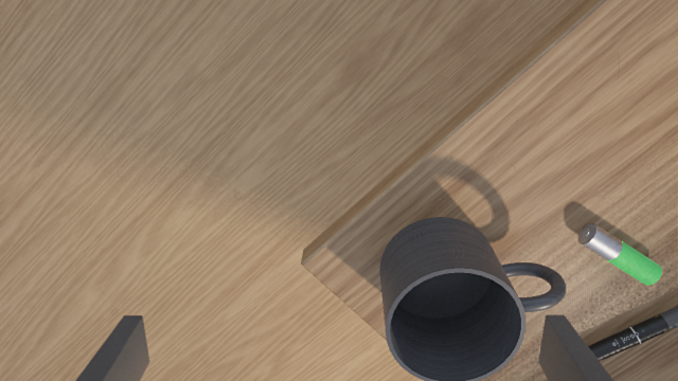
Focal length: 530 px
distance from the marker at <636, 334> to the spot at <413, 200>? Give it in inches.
8.4 in
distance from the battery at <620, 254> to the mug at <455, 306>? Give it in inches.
5.1 in
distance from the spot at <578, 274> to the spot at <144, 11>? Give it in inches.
33.8 in
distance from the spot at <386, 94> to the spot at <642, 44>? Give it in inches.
26.1 in
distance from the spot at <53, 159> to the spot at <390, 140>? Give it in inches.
26.6 in
